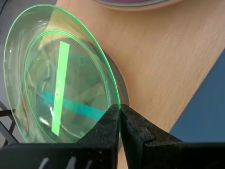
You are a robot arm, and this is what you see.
| the green plate near (x=61, y=74) depth value | 168 millimetres |
| pixel (x=42, y=12) depth value | 149 millimetres |
| range to pixel (x=50, y=44) | 165 millimetres |
| line length the green plate near (x=61, y=74) to pixel (x=53, y=31) | 46 millimetres |
